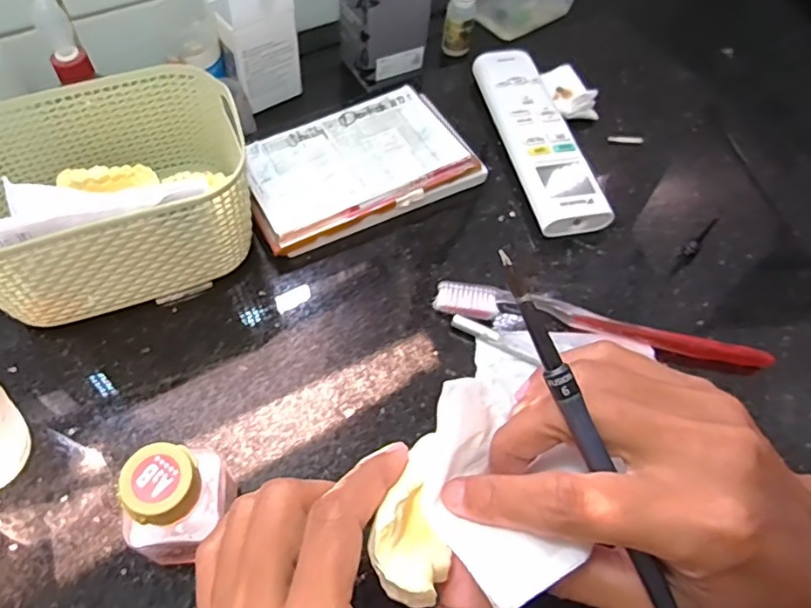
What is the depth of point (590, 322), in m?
0.34
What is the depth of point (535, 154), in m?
0.41
